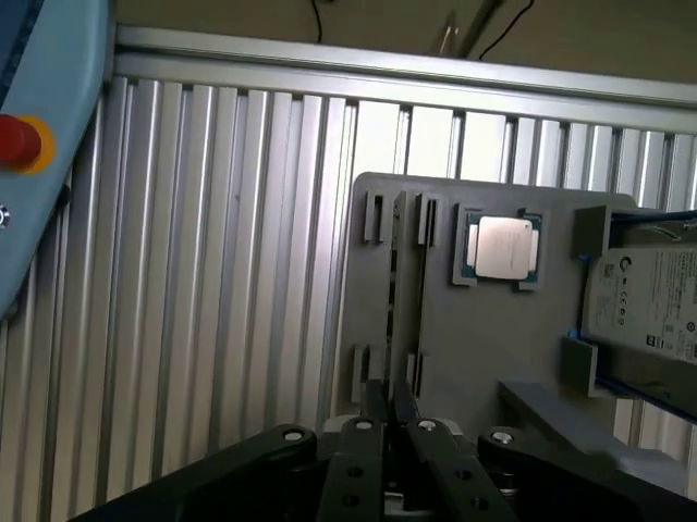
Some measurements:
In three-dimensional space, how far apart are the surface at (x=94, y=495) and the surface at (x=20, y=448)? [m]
About 0.064 m apart.
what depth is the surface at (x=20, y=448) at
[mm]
The surface at (x=20, y=448) sits about 311 mm away.
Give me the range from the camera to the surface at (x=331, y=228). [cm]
Estimated at 31.4 cm.
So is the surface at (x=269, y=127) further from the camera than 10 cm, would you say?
Yes.
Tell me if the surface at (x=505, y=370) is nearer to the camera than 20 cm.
No.
